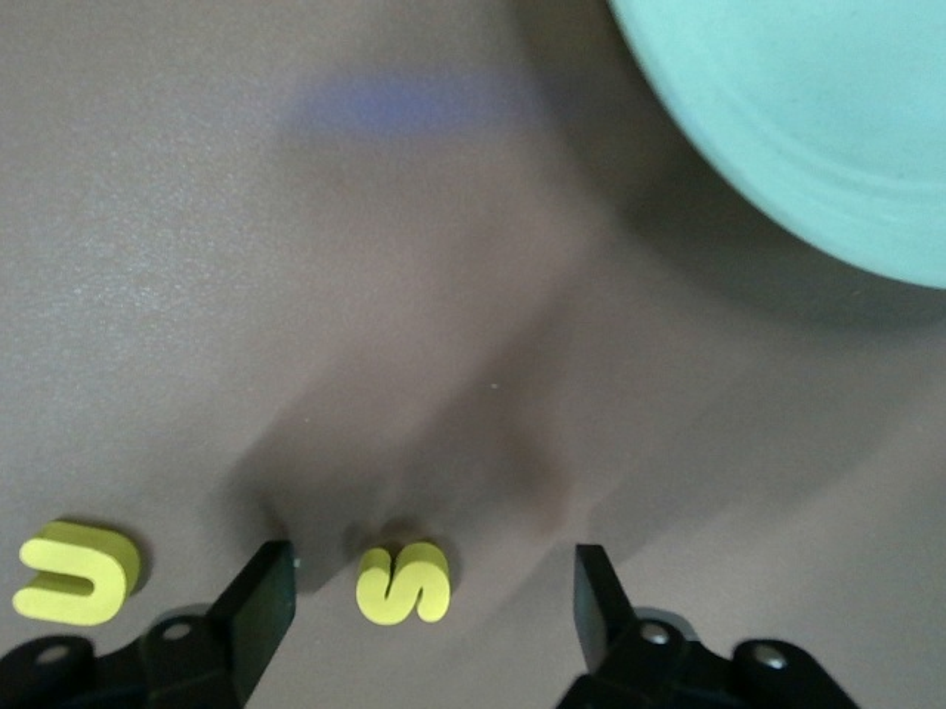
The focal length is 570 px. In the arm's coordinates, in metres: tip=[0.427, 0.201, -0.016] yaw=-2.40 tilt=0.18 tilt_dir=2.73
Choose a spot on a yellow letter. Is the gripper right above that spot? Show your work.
Yellow letter: pixel (422, 572)
Where the gripper would land: (438, 564)
Error right in the image: about -0.005 m
Error up in the image: about 0.008 m
Image right, in the arm's axes = (cos(yaw), sin(yaw)) = (cos(-2.40), sin(-2.40)) = (-0.737, -0.675)
Image up, in the arm's axes = (-sin(yaw), cos(yaw)) = (0.675, -0.737)
Move = error right * image right + error up * image up = -0.005 * (-0.737, -0.675) + 0.008 * (0.675, -0.737) = (0.009, -0.003) m
Target = tip + move = (0.427, 0.201) + (0.009, -0.003) = (0.436, 0.198) m
Length of the move = sqrt(0.009^2 + (-0.003)^2) = 0.009 m
Lined up (within 0.02 m)? 0.009 < 0.02, so yes
